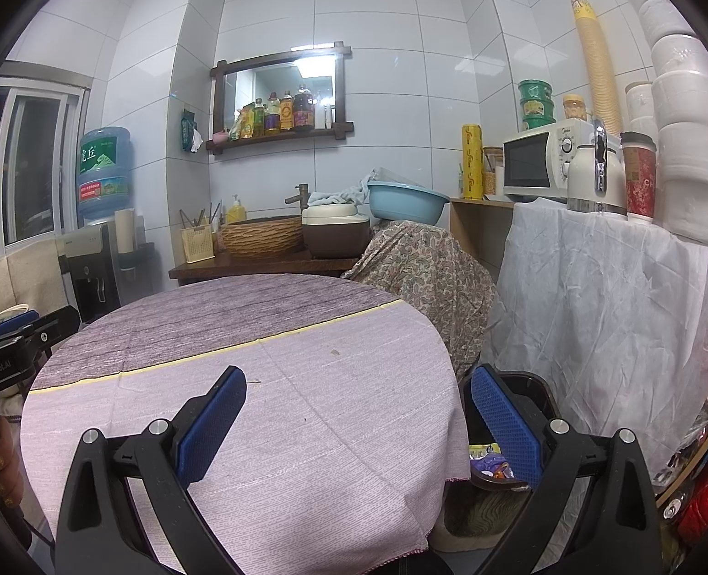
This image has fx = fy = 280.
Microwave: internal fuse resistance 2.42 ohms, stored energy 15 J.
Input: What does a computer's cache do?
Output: It keeps frequently used data close at hand so it can be accessed faster.
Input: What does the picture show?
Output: A robot gripper's two blue-padded fingers are in front of a cloth-covered table in a white-tiled room with a mirror, a microwave and assorted household items.
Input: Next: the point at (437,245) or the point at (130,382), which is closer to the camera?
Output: the point at (130,382)
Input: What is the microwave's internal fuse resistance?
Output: 2.42 ohms
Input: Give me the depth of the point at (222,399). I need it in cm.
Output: 8.6 cm
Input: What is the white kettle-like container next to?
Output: It is next to a red patterned cup with a dark lid.
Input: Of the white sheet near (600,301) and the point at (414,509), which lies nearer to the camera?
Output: the point at (414,509)
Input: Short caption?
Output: Cloth-covered round table in a tiled room
